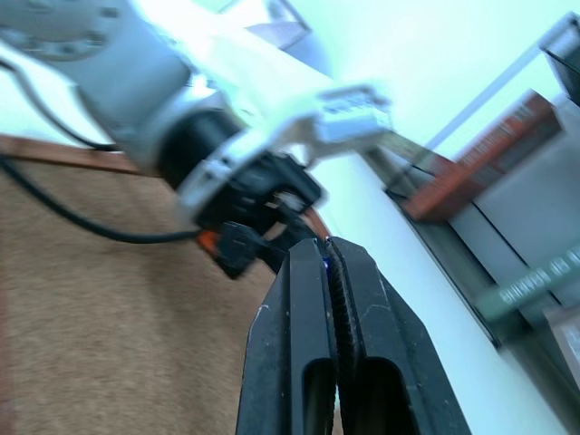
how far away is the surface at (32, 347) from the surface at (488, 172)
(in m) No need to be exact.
0.65 meters.
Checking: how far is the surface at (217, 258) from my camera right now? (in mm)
166 millimeters.
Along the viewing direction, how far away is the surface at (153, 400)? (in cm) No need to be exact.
16 centimeters.
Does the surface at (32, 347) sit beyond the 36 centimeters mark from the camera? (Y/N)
N.
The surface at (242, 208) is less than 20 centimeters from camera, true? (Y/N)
Y.
